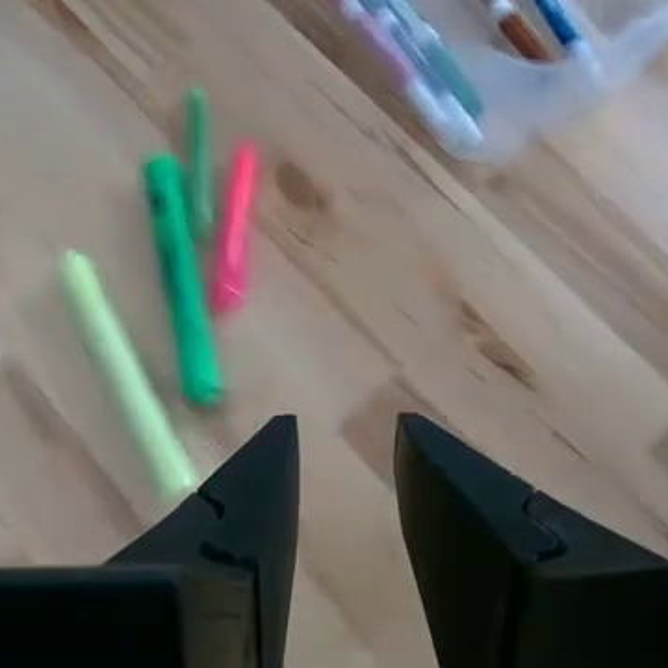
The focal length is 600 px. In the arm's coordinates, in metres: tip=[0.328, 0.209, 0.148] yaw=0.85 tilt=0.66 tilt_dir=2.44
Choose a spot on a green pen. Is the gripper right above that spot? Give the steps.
Green pen: pixel (199, 364)
Spot straight below the gripper: (327, 484)
Offset right in the picture ≈ -0.055 m
Offset up in the picture ≈ 0.049 m
Picture right, in the arm's axes = (cos(yaw), sin(yaw)) = (cos(0.85), sin(0.85)) = (0.660, 0.751)
Picture up, in the arm's axes = (-sin(yaw), cos(yaw)) = (-0.751, 0.660)
Move = offset right · picture right + offset up · picture up = -0.055 · (0.660, 0.751) + 0.049 · (-0.751, 0.660) = (-0.073, -0.009) m
New position = tip + move = (0.328, 0.209) + (-0.073, -0.009) = (0.255, 0.200) m
Length of the move = √((-0.073)² + (-0.009)²) = 0.074 m
Lined up (within 0.02 m)? 0.074 ≥ 0.02, so no
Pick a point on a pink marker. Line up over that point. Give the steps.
Pink marker: pixel (229, 279)
Spot straight below the gripper: (327, 484)
Offset right in the picture ≈ -0.045 m
Offset up in the picture ≈ 0.092 m
Picture right, in the arm's axes = (cos(yaw), sin(yaw)) = (cos(0.85), sin(0.85)) = (0.660, 0.751)
Picture up, in the arm's axes = (-sin(yaw), cos(yaw)) = (-0.751, 0.660)
Move = offset right · picture right + offset up · picture up = -0.045 · (0.660, 0.751) + 0.092 · (-0.751, 0.660) = (-0.099, 0.027) m
New position = tip + move = (0.328, 0.209) + (-0.099, 0.027) = (0.229, 0.236) m
Length of the move = √((-0.099)² + 0.027²) = 0.103 m
Lined up before moving (within 0.02 m)? 0.103 ≥ 0.02, so no
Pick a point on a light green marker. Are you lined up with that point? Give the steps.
Light green marker: pixel (101, 327)
Spot straight below the gripper: (327, 484)
Offset right in the picture ≈ -0.099 m
Offset up in the picture ≈ 0.065 m
Picture right, in the arm's axes = (cos(yaw), sin(yaw)) = (cos(0.85), sin(0.85)) = (0.660, 0.751)
Picture up, in the arm's axes = (-sin(yaw), cos(yaw)) = (-0.751, 0.660)
Move = offset right · picture right + offset up · picture up = -0.099 · (0.660, 0.751) + 0.065 · (-0.751, 0.660) = (-0.114, -0.031) m
New position = tip + move = (0.328, 0.209) + (-0.114, -0.031) = (0.214, 0.178) m
Length of the move = √((-0.114)² + (-0.031)²) = 0.118 m
Lined up (within 0.02 m)? 0.118 ≥ 0.02, so no
